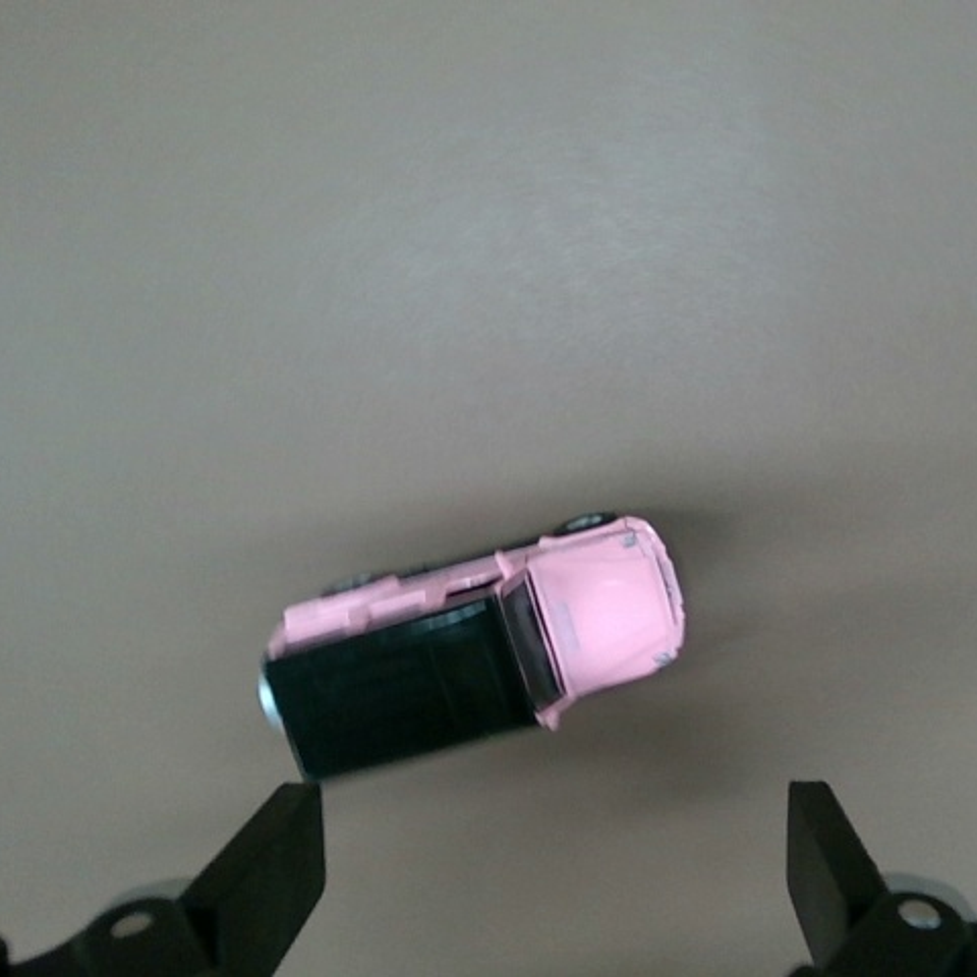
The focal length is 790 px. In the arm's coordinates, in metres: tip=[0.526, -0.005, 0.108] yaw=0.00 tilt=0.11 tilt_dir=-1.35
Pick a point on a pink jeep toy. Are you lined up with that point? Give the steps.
Pink jeep toy: at (412, 662)
Where the gripper would land: (566, 658)
Error right in the picture ≈ -0.043 m
Error up in the picture ≈ 0.004 m
Picture right, in the arm's axes = (cos(yaw), sin(yaw)) = (cos(0.00), sin(0.00)) = (1.000, 0.000)
Picture up, in the arm's axes = (-sin(yaw), cos(yaw)) = (0.000, 1.000)
Move = error right × picture right + error up × picture up = -0.043 × (1.000, 0.000) + 0.004 × (0.000, 1.000) = (-0.043, 0.004) m
Target = tip + move = (0.526, -0.005) + (-0.043, 0.004) = (0.483, -0.001) m
Length of the move = √((-0.043)² + 0.004²) = 0.043 m
Lined up (within 0.02 m)? 0.043 ≥ 0.02, so no
